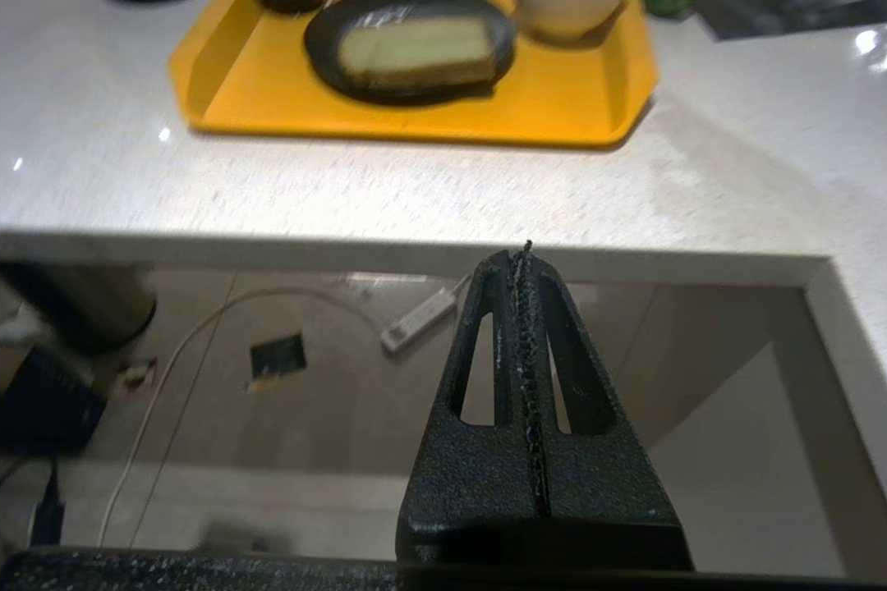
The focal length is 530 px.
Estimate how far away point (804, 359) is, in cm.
42.7
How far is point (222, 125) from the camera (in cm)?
43.8
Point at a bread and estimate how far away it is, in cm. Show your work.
Location: (411, 54)
Endpoints: (339, 58), (491, 49)
Span in pixels = sqrt((491 - 339)^2 + (58 - 49)^2) = 152 px
Actual span: about 13.5 cm
Depth = focal length * actual span / span in pixels = 530 * 13.5 / 152 = 47.1 cm
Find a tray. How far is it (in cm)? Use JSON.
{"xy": [572, 93], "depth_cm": 48.0}
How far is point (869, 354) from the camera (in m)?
0.33
